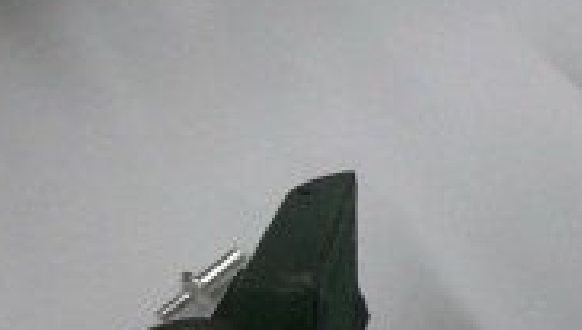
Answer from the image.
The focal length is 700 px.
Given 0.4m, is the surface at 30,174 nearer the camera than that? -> yes
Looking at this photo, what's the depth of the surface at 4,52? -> 0.223m
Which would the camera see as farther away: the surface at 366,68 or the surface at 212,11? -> the surface at 212,11
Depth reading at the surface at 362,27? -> 0.200m
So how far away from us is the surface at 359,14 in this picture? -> 0.203m
